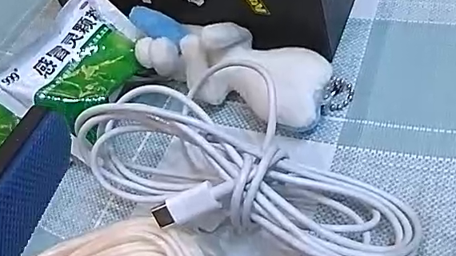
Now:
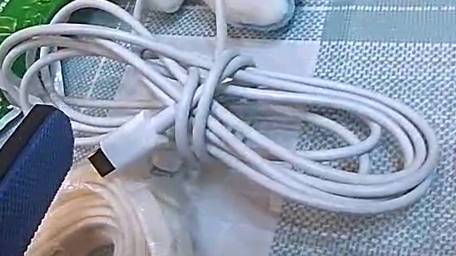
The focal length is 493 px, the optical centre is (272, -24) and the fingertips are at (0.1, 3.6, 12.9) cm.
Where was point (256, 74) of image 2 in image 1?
[290, 164]
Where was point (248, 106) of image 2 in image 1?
[279, 187]
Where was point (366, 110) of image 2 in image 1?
[370, 200]
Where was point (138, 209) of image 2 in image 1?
[188, 255]
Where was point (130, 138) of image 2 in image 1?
[192, 201]
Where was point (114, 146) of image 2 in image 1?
[177, 205]
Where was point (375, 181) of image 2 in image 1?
[375, 250]
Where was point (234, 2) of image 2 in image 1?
[278, 108]
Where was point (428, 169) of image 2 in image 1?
[413, 246]
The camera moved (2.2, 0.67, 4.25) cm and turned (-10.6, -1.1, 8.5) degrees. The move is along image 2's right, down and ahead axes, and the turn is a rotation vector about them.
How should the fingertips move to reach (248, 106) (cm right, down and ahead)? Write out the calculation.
In image 1: (279, 187)
Lens distortion: noticeable, but triangulation still works here
With the camera's turn undone = (279, 187) rotated by (10.6, 1.1, -8.5) degrees = (311, 83)
Shift in x = 311 - 248 = 63 px
Pixels from centre = 311 - 272 = 39 px
Depth = (focal length · move right - pixels from centre · move ahead) / shift = (493 · 2.2 - 39 · 4.25) / 63 = (1084.6 - 165.75) / 63 = 918.85 / 63 = 14.6 cm
Right of the camera = (x - centre x) · depth / focal length = (248 - 272) · 14.6 / 493 = -0.7 cm
Down from the camera = (y - centre y) · depth / focal length = (106 - (-24)) · 14.6 / 493 = 3.8 cm
Offset = (right, down, depth) - fingertips = (-0.7, 3.8, 14.6) - (0.1, 3.6, 12.9) = (-0.8, 0.2, 1.7) cm
Between the fingers? maybe
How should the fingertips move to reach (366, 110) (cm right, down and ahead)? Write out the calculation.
In image 1: (370, 200)
Lens distortion: too large to triangulate
Depth by eye ≈ 12.8 cm
Right of the camera = (x - centre x) · depth / focal length = (366 - 272) · 12.8 / 493 = 2.4 cm
Down from the camera = (y - centre y) · depth / focal length = (110 - (-24)) · 12.8 / 493 = 3.5 cm
Offset = (right, down, depth) - fingertips = (2.4, 3.5, 12.8) - (0.1, 3.6, 12.9) = (2.3, -0.1, -0.1) cm
Between the fingers? maybe
